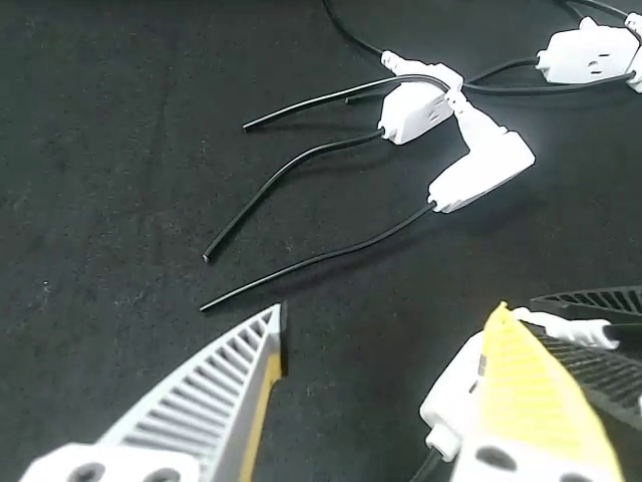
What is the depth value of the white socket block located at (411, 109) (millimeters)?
I'd say 255 millimeters.
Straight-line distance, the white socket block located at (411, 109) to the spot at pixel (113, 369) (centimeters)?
Around 20.0 centimeters.
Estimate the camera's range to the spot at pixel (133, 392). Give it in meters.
0.199 meters, roughly.
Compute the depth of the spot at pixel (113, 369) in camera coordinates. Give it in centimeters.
Approximately 20.4 centimeters.
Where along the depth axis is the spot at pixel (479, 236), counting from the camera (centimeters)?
About 24.1 centimeters from the camera.
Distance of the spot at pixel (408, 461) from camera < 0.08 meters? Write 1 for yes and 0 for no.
0
